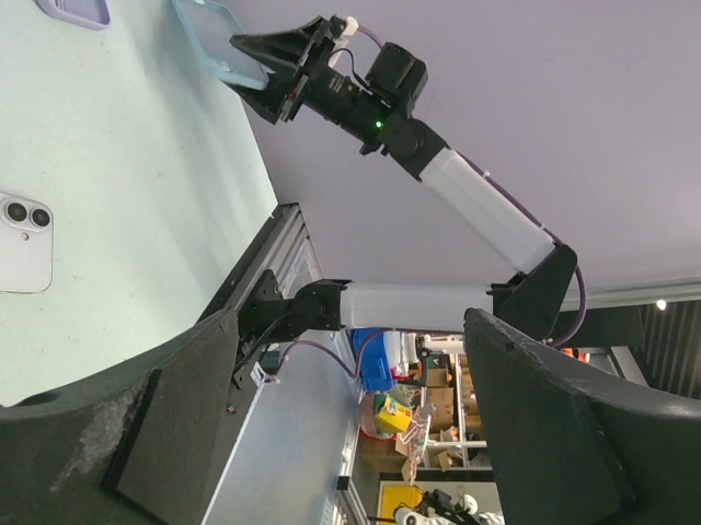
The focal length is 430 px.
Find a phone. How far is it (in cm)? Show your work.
Location: (25, 219)
Opposite edges: (26, 199), (26, 292)
Span in the image = 292 - 199 = 93 px
Actual span ≈ 7.0 cm
Distance from the camera = focal length × actual span / span in the image = 430 × 7.0 / 93 = 32.4 cm
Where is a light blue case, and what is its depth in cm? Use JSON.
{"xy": [210, 24], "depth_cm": 55.5}
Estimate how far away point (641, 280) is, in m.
0.853
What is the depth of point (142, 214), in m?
0.444
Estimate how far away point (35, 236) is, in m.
0.324
